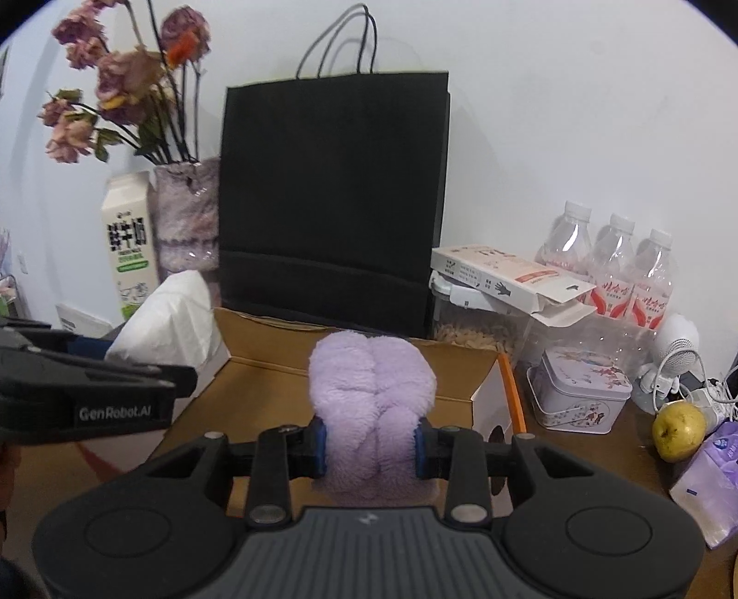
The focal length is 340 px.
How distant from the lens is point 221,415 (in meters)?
0.319

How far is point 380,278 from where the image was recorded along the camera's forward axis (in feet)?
1.109

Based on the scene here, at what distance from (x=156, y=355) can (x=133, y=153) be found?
600mm

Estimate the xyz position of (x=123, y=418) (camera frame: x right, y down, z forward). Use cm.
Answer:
(-8.8, 3.1, 9.7)

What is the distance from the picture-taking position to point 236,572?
0.039 meters

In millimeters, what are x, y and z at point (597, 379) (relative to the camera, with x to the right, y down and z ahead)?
(242, 49, 305)

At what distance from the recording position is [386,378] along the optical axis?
13.5 centimetres

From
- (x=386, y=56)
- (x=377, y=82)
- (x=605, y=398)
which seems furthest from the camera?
(x=386, y=56)

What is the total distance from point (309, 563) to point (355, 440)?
67mm

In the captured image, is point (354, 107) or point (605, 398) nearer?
point (354, 107)

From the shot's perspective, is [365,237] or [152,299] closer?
[152,299]

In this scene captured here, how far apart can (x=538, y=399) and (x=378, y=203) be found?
0.878 feet

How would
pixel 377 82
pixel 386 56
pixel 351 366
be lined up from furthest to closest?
pixel 386 56
pixel 377 82
pixel 351 366

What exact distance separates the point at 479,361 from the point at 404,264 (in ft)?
0.402

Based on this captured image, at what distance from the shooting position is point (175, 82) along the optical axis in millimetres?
254

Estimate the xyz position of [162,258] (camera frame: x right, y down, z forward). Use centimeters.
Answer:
(-28.3, -10.2, 39.9)

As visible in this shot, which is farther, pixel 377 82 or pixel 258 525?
pixel 377 82

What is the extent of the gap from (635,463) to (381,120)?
17.28 inches

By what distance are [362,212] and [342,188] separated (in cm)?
3.2

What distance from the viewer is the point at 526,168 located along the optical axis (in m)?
0.342

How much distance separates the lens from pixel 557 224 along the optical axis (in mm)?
360

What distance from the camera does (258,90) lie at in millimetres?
286

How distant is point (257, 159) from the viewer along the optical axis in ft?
1.054
